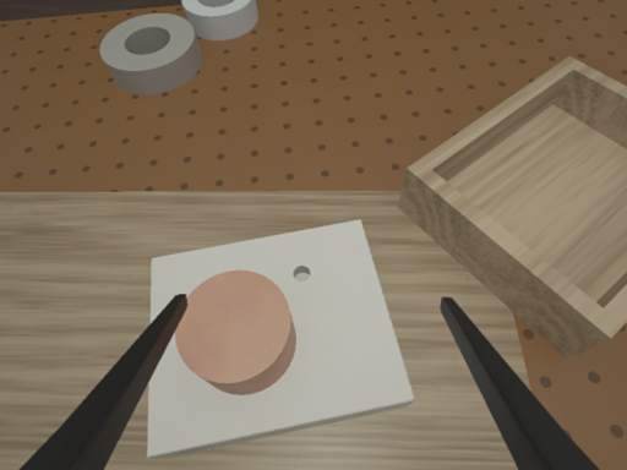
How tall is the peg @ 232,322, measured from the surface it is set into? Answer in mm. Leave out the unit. 25
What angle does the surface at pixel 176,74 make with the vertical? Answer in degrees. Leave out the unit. 0
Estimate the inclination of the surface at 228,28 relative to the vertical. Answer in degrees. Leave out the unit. 0
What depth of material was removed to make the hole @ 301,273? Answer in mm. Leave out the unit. 8
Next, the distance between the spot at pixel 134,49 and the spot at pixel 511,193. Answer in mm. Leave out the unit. 272
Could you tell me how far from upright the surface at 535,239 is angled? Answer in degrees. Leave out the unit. 90
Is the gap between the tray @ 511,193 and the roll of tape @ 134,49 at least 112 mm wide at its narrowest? Yes.
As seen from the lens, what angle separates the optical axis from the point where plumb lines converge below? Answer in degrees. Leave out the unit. 31
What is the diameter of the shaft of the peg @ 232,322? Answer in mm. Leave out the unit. 42
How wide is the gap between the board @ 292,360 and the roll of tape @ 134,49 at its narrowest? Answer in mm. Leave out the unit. 143
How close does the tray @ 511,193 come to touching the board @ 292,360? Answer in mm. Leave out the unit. 30
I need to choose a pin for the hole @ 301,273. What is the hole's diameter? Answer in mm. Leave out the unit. 8
